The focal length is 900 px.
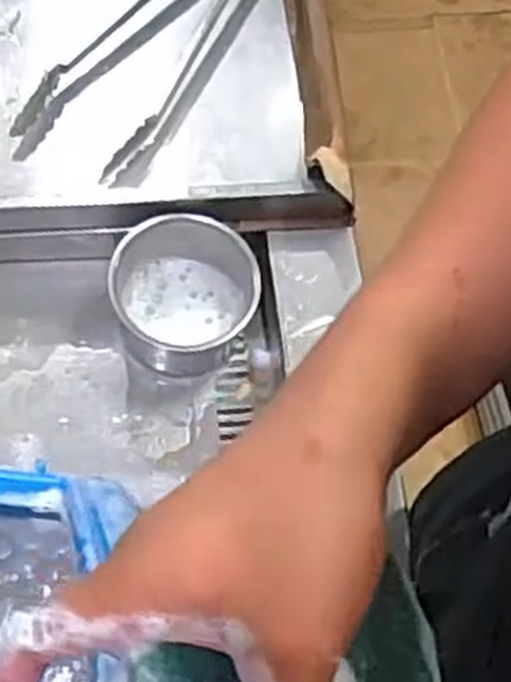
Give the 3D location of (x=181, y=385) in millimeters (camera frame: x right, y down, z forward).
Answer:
(-64, 36, 773)

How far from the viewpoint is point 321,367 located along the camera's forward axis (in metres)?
0.32

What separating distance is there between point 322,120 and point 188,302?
0.640 feet

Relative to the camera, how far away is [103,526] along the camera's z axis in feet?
1.91

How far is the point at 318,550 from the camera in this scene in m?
0.29

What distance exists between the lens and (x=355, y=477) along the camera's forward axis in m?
0.30

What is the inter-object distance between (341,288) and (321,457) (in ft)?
1.53

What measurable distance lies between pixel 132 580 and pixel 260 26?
25.95 inches

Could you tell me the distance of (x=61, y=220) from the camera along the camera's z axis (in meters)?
0.73

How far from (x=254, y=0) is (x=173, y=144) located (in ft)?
0.68

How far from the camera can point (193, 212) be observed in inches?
28.84

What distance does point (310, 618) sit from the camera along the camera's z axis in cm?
28.1

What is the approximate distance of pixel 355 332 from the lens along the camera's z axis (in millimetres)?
323

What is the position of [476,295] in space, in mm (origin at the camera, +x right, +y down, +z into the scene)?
(82, -18, 336)

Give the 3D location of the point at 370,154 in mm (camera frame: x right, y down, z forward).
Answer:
(229, -375, 1761)

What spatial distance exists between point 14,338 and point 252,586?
0.53 m

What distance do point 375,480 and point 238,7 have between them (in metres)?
0.67

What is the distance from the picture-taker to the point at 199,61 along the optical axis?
81.8 centimetres
